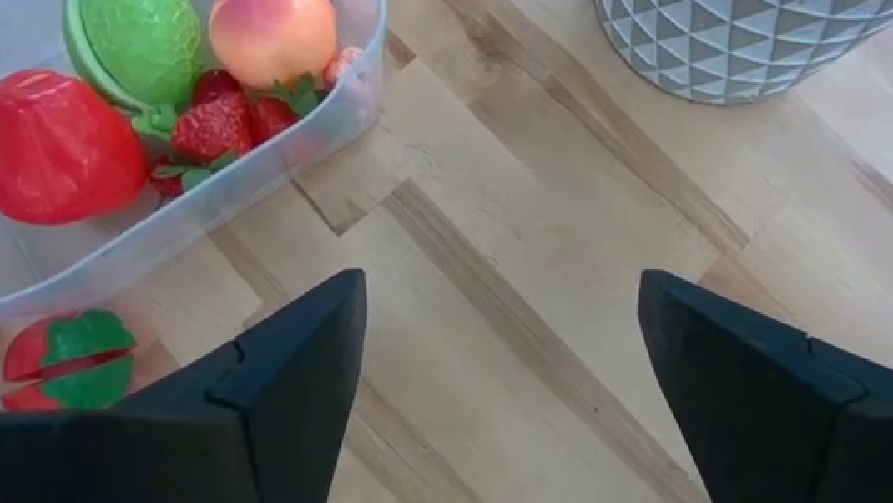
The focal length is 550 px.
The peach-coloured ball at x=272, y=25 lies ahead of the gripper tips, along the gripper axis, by 139 mm.
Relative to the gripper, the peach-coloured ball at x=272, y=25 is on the left.
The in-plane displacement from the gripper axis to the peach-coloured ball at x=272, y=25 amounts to 91 mm left and 44 mm up.
